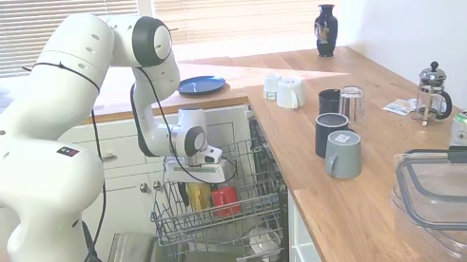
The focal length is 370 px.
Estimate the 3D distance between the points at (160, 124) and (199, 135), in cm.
11.9
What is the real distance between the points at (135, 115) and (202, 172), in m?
0.305
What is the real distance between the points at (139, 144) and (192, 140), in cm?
15.6
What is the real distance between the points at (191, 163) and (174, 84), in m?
0.350
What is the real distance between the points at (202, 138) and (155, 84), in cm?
26.7
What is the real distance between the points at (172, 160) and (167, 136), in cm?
17.6
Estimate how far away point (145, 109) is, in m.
0.997
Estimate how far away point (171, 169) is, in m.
1.215
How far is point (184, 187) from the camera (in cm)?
123.6
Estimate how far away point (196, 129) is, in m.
1.080
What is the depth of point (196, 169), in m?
1.202
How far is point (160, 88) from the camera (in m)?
0.909
